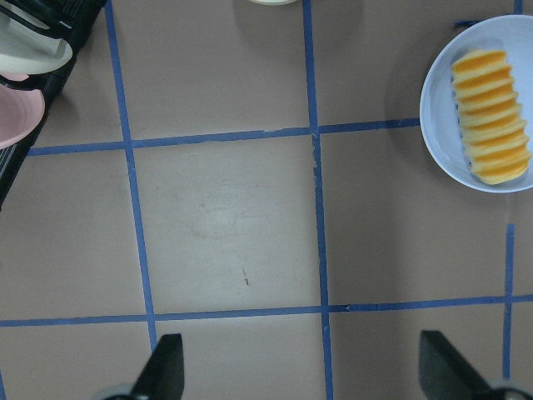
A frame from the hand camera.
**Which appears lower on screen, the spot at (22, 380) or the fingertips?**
the spot at (22, 380)

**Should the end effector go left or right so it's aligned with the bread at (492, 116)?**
right

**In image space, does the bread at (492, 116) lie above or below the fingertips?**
above

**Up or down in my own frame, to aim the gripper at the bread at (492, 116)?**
up

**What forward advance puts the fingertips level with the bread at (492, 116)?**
28.6 centimeters

